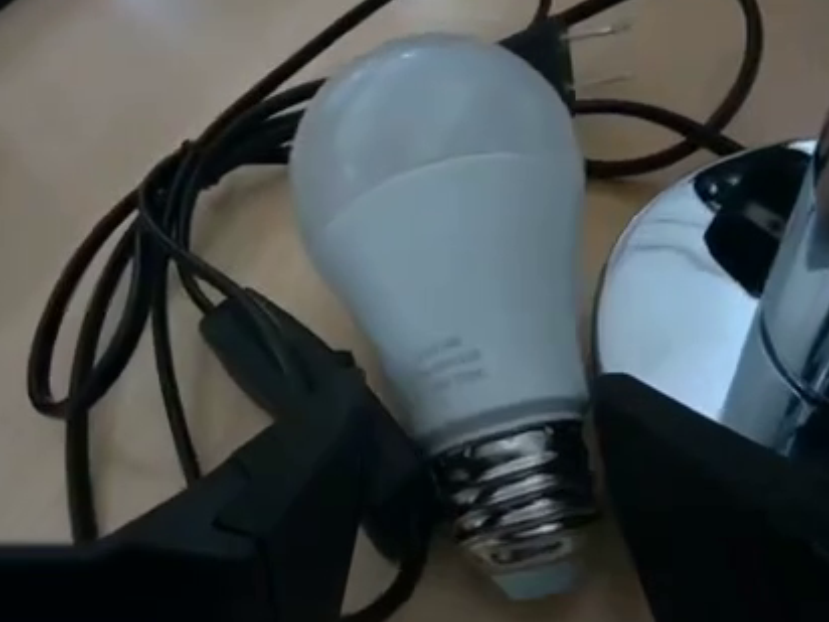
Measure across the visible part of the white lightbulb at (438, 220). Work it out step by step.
True size: about 8.5 cm
Edges: (433, 35), (448, 510)
Size in the image = sqrt((448 - 433)^2 + (510 - 35)^2) = 475 px
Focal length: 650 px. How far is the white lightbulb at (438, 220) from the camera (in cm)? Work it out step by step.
Distance from the camera = focal length * true size / size in the image = 650 * 8.5 / 475 = 11.6 cm
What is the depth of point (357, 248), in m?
0.11
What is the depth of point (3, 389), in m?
0.17
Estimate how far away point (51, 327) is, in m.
0.17
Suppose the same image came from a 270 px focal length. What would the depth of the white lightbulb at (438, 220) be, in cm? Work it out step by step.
Distance from the camera = focal length * true size / size in the image = 270 * 8.5 / 475 = 4.8 cm
